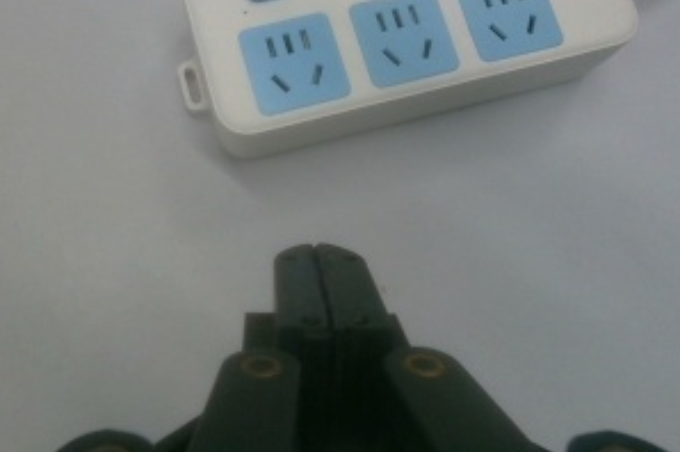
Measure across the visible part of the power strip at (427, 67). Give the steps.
Real size: about 16.8 cm
Edges: (181, 67), (592, 67)
Size in the image = 592 - 181 = 411 px
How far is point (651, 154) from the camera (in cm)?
21.2
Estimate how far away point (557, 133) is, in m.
0.212
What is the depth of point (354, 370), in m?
0.082
